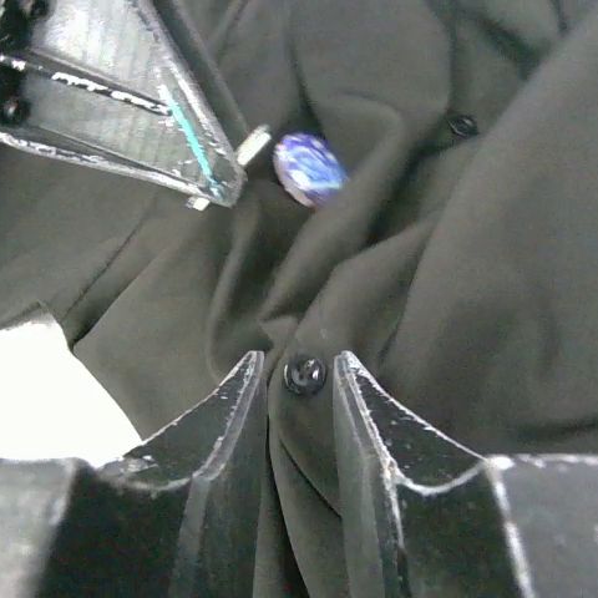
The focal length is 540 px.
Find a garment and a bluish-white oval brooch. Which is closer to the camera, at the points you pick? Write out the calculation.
Garment: at (566, 268), depth ≈ 17.3 cm
Bluish-white oval brooch: at (309, 171), depth ≈ 23.9 cm
Depths: 17.3 < 23.9
Closer: garment
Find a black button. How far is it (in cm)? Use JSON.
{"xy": [305, 368], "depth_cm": 17.9}
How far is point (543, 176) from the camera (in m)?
0.179
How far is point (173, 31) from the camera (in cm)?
18.8
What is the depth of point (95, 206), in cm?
28.9
